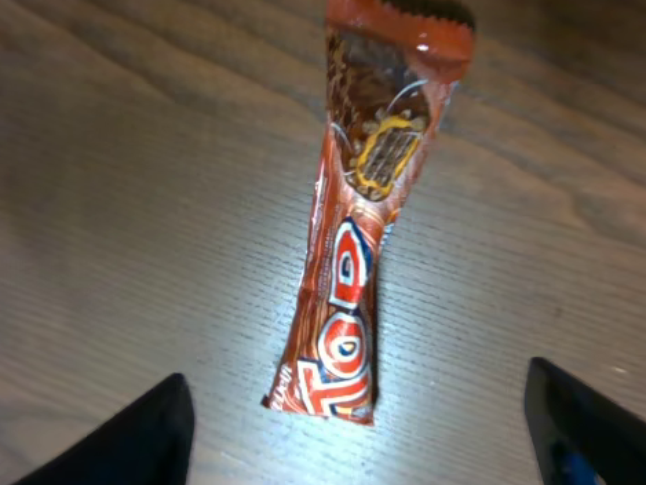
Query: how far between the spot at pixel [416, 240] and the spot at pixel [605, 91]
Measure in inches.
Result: about 3.4 in
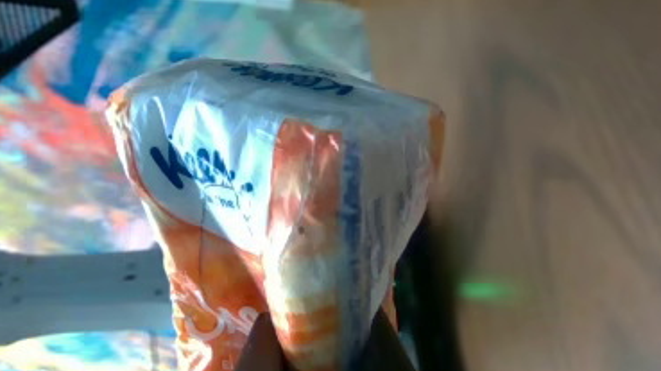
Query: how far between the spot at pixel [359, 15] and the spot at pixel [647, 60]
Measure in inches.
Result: about 28.3 in
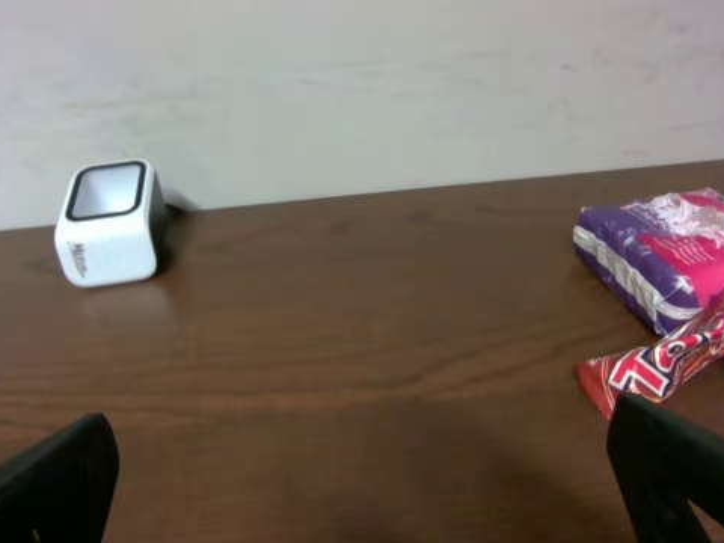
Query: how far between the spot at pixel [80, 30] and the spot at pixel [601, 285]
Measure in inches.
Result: about 22.3 in
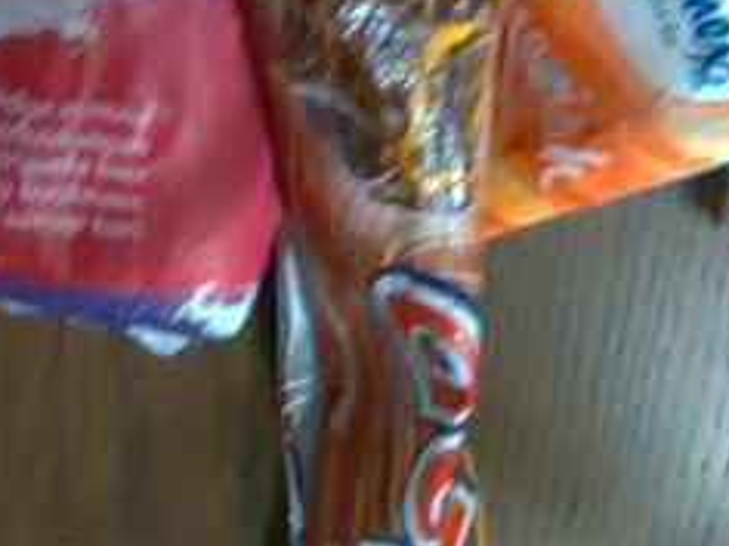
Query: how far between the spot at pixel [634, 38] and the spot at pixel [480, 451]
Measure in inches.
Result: about 4.2 in
